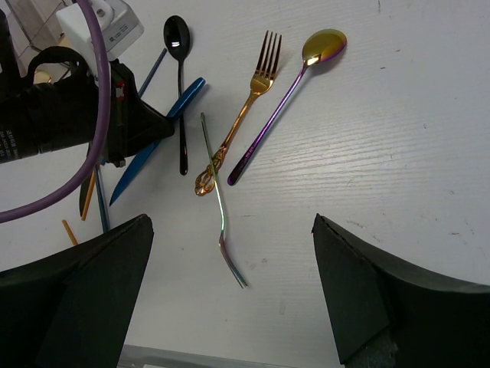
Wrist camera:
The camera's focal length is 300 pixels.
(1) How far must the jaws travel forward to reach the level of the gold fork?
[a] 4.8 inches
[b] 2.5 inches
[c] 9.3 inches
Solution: [c] 9.3 inches
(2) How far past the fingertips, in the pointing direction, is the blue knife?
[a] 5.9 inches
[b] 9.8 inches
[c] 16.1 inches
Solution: [b] 9.8 inches
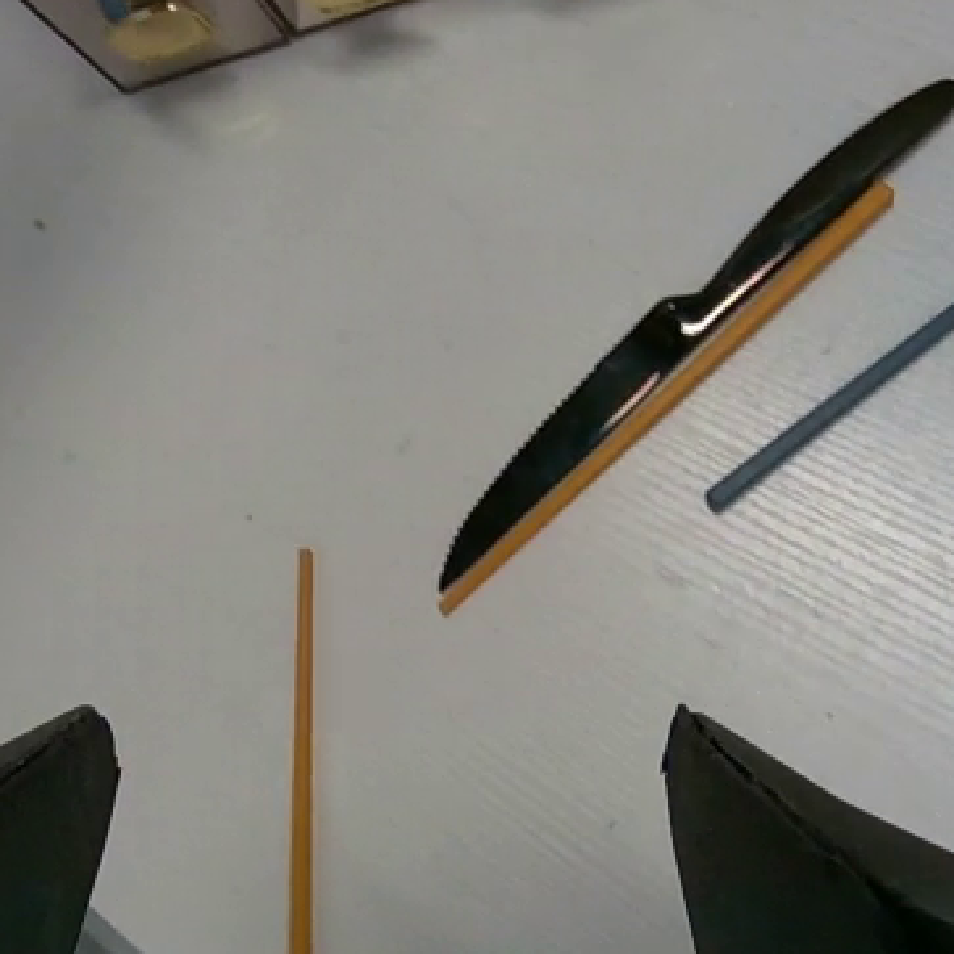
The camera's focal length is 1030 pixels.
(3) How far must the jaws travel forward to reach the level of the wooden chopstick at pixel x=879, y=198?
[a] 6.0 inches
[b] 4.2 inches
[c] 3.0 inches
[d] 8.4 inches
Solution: [d] 8.4 inches
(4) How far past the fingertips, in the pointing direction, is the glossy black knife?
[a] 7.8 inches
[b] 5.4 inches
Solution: [a] 7.8 inches
